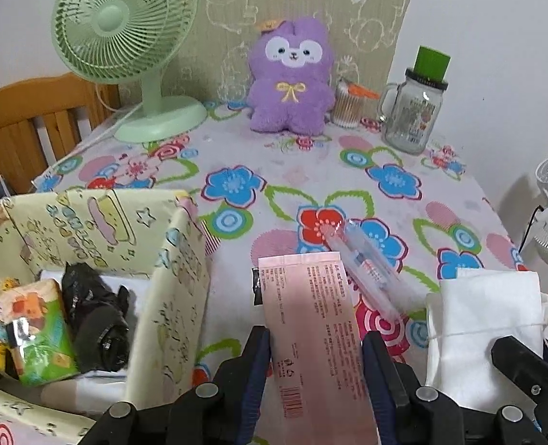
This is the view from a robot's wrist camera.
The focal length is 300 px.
Query: Between the flat pink packet located at column 315, row 347 and the purple plush toy located at column 289, row 77, which is nearer the lens?
Result: the flat pink packet
Query: Range to the fabric storage box located at column 70, row 231?
Result: approx. 19.4 centimeters
Query: Estimate the camera's range to the surface at column 423, row 88.
Result: approx. 38.6 centimeters
Query: Does the camera see the surface at column 446, row 397 at a greater distance than the surface at column 102, row 280? Reply YES or NO.
Result: NO
Query: Determine whether the surface at column 173, row 249 is positioned at a distance of less than 9 centimeters from the camera. Reply YES or NO.
Result: NO
Query: which is deeper the surface at column 246, row 83 or the surface at column 330, row 21
Result: the surface at column 246, row 83
Query: I need the actual distance from the fabric storage box located at column 70, row 231 to the purple plush toy located at column 289, row 77, not the on-screen one.
Result: approx. 36.5 centimeters
